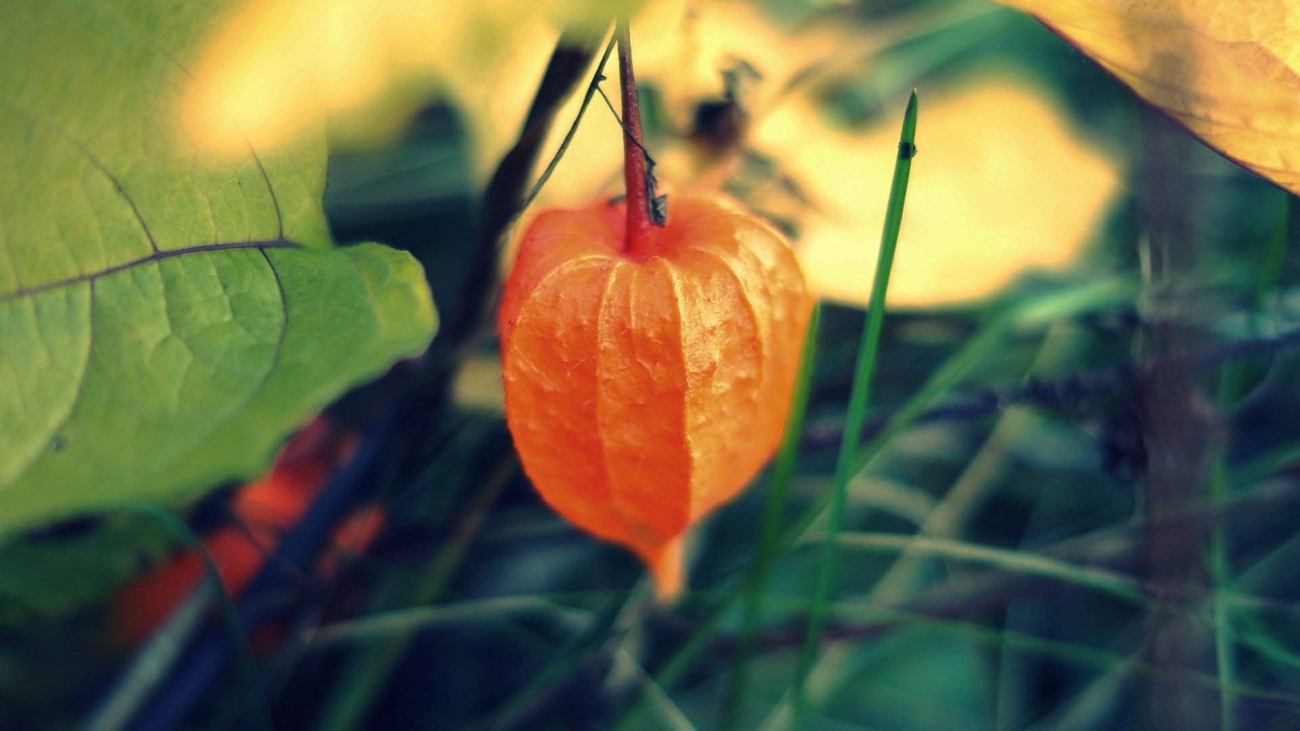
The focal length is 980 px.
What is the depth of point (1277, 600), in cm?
21.1
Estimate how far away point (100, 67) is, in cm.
10.4
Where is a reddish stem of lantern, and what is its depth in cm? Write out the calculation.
Pixel: (632, 149)
Edges: (624, 19), (640, 251)
Size in the image = sqrt((640 - 624)^2 + (251 - 19)^2) = 233 px
Real size ≈ 2.9 cm
Distance from the camera = focal length * real size / size in the image = 980 * 2.9 / 233 = 12.2 cm
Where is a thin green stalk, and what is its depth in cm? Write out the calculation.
Pixel: (857, 407)
Edges: (799, 725), (914, 90)
Size in the image = sqrt((914 - 799)^2 + (725 - 90)^2) = 645 px
Real size ≈ 10.0 cm
Distance from the camera = focal length * real size / size in the image = 980 * 10.0 / 645 = 15.2 cm
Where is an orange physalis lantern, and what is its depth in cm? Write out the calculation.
Pixel: (648, 359)
Edges: (624, 35), (659, 589)
Size in the image = sqrt((659 - 624)^2 + (589 - 35)^2) = 555 px
Real size ≈ 6.8 cm
Distance from the camera = focal length * real size / size in the image = 980 * 6.8 / 555 = 12.0 cm
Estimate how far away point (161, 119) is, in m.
0.107
